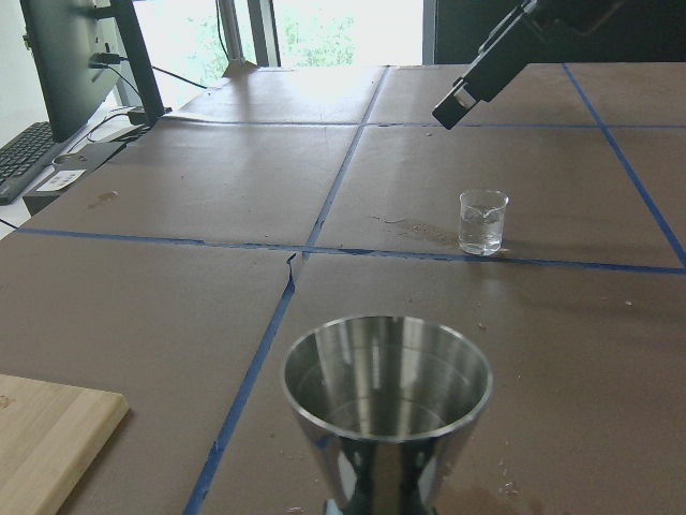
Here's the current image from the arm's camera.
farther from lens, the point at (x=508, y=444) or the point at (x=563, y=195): the point at (x=563, y=195)
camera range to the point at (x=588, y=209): 61 centimeters
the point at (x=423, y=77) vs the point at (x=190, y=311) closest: the point at (x=190, y=311)
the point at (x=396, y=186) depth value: 69 centimeters
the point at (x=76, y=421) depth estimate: 37 centimeters
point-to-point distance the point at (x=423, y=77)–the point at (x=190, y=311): 85 centimeters
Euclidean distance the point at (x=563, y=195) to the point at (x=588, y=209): 4 centimeters
